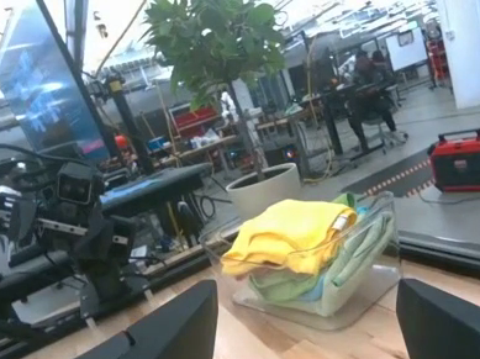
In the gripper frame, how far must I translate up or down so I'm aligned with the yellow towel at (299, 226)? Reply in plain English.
For the arm to point straight at the yellow towel at (299, 226), its up/down shift in gripper coordinates is 0.121 m down.

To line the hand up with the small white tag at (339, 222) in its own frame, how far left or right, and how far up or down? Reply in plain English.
Shift 0.074 m to the right and 0.112 m down.

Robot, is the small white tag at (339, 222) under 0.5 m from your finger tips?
Yes

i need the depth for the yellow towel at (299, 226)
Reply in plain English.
I'd say 0.494 m.

